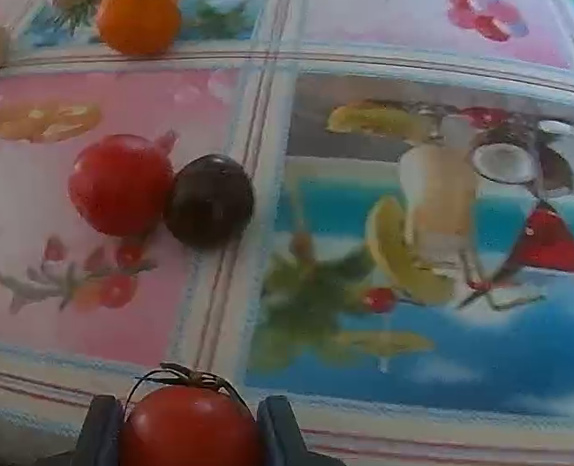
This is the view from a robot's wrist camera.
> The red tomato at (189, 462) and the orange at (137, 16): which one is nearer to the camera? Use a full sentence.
Out of the red tomato at (189, 462) and the orange at (137, 16), closest to the camera is the red tomato.
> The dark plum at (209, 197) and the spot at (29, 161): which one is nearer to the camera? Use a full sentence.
Out of the dark plum at (209, 197) and the spot at (29, 161), closest to the camera is the dark plum at (209, 197).
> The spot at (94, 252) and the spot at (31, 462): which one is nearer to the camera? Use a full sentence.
Out of the spot at (94, 252) and the spot at (31, 462), closest to the camera is the spot at (31, 462).
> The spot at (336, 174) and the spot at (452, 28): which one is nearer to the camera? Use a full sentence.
Out of the spot at (336, 174) and the spot at (452, 28), closest to the camera is the spot at (336, 174).
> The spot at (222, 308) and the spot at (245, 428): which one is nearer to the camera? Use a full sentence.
Out of the spot at (222, 308) and the spot at (245, 428), closest to the camera is the spot at (245, 428).
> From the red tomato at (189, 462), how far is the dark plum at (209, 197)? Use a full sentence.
The distance of the red tomato at (189, 462) from the dark plum at (209, 197) is about 7.5 centimetres.
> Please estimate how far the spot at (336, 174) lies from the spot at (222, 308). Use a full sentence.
The real-world distance between the spot at (336, 174) and the spot at (222, 308) is approximately 5.9 centimetres.
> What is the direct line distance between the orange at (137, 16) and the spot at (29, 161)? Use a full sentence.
The 3D distance between the orange at (137, 16) and the spot at (29, 161) comes to 7.4 centimetres.
